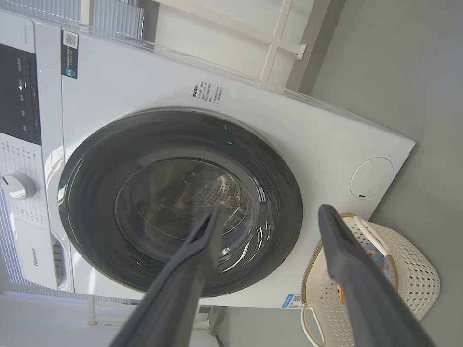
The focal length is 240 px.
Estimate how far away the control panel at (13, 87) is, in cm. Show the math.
Actual span ~ 14.7 cm
Edges: (11, 46), (17, 137)
Span in pixels = sqrt((17 - 11)**2 + (137 - 46)**2) = 91 px
Distance from the camera = focal length * actual span / span in pixels = 240 * 14.7 / 91 = 38.8 cm
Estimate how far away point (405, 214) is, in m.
0.538
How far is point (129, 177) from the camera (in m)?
0.447
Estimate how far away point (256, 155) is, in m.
0.429
